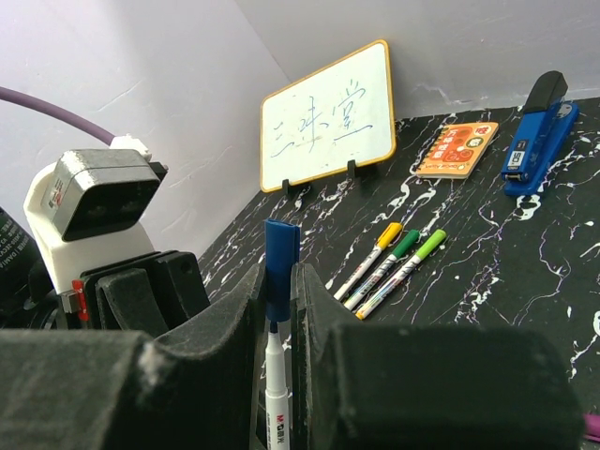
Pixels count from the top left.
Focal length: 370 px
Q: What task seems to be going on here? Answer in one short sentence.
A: The gripper seems to be putting a cap on a marker or taking it off.
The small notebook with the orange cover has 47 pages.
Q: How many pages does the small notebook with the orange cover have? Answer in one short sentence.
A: The notebook has 47 pages.
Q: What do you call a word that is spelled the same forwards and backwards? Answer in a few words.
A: A palindrome
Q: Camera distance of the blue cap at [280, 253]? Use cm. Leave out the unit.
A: 14.2
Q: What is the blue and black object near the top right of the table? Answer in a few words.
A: A stapler
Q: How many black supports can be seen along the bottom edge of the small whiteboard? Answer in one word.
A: Two
